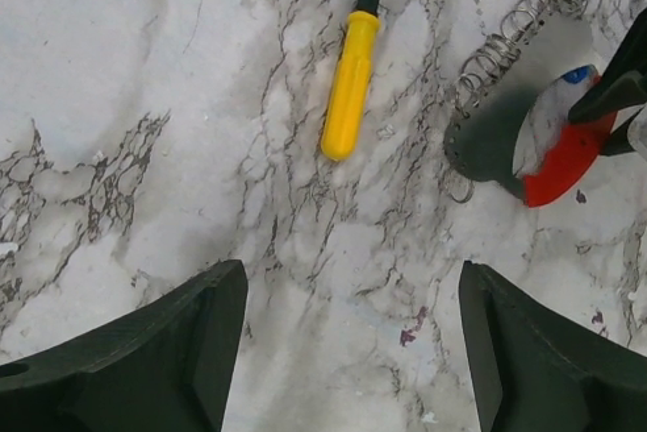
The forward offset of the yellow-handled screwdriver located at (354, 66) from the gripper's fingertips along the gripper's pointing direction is 15.4cm.
